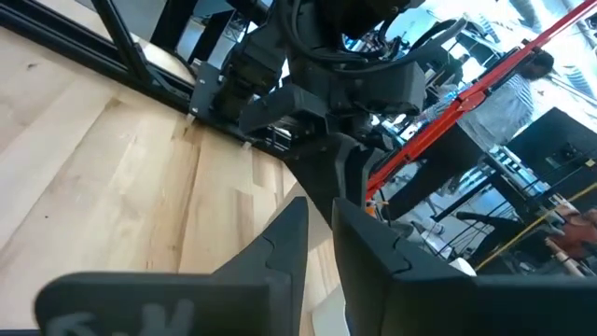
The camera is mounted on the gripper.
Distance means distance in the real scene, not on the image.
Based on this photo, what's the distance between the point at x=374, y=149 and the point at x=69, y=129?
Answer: about 13.4 inches
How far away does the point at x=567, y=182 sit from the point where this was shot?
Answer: about 81.2 inches
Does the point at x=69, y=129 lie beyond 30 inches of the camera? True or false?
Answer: false
